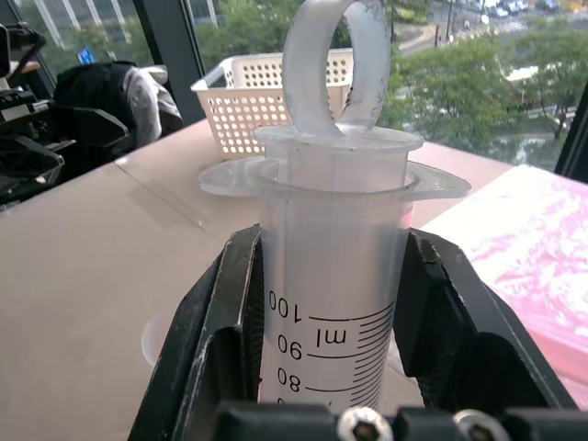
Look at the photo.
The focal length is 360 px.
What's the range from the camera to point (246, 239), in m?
It's about 0.084 m away.
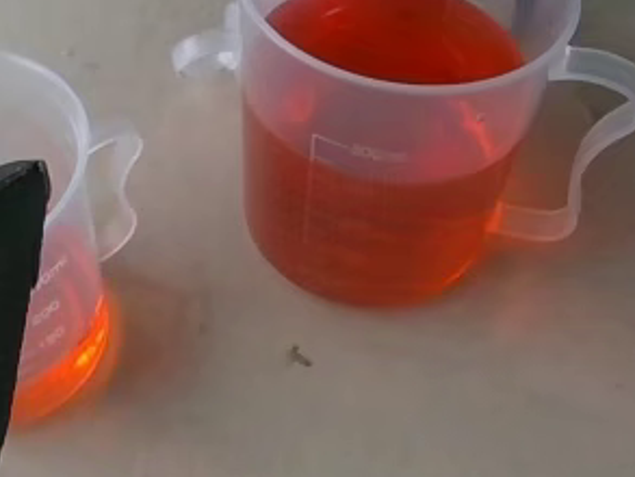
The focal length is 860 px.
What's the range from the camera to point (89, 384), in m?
It's about 0.269 m away.
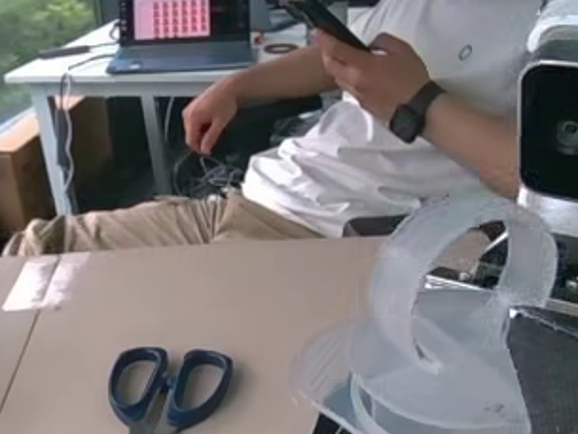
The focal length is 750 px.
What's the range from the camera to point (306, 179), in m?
It's about 1.008 m away.
